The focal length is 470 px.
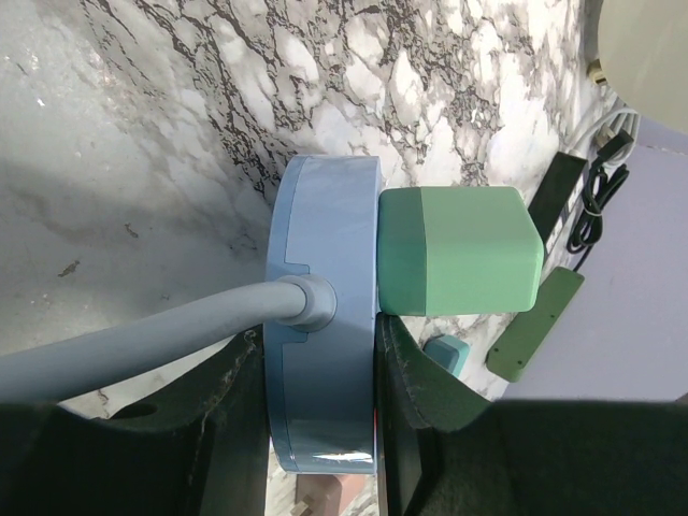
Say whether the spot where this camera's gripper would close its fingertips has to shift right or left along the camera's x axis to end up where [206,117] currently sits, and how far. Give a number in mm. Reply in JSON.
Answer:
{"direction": "left", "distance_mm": 37}

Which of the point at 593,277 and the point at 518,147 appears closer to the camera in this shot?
the point at 518,147

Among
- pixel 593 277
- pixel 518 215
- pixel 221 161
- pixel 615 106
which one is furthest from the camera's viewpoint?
pixel 593 277

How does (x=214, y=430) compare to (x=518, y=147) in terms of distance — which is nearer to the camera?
(x=214, y=430)

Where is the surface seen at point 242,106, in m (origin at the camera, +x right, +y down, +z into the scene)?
(-0.033, -0.049, 0.153)

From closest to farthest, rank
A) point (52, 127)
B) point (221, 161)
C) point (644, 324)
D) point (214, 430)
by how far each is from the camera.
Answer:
point (214, 430)
point (52, 127)
point (221, 161)
point (644, 324)

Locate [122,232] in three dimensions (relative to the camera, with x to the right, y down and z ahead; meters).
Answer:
(-0.065, -0.007, 0.137)

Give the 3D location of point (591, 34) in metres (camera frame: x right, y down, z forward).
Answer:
(0.222, -0.200, 0.412)

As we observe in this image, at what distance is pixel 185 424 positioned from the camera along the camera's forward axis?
62 mm

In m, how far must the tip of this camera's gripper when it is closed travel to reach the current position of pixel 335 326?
0.035

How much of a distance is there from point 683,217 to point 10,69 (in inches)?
38.29

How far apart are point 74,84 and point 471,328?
0.433 m

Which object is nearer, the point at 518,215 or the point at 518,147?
the point at 518,215

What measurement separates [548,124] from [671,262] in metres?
0.558

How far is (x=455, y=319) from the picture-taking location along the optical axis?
42.2 cm

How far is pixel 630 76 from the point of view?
15.52 inches

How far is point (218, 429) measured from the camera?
6.8cm

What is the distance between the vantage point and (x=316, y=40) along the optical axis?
0.166 metres

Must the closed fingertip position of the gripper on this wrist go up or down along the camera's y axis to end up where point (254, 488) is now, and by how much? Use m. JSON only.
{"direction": "down", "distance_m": 0.028}

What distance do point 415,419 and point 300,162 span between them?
3.66 inches

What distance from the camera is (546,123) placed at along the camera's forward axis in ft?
1.346

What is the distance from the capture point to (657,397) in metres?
0.753

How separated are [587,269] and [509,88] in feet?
2.124

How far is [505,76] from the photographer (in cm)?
30.3

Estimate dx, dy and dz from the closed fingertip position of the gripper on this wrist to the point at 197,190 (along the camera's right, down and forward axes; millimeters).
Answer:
(-43, -42, 3)

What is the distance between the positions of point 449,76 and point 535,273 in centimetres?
15.7

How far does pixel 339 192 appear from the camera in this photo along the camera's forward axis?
12.7 centimetres
